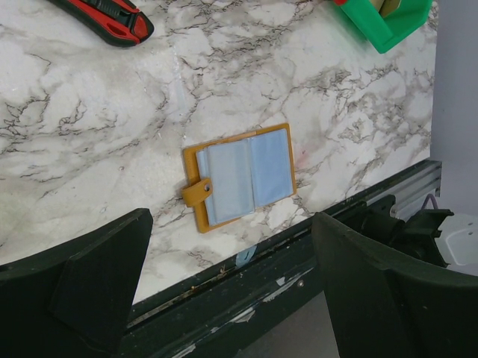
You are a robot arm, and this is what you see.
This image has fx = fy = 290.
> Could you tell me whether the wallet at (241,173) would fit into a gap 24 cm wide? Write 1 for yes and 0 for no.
1
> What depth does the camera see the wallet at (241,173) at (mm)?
About 359 mm
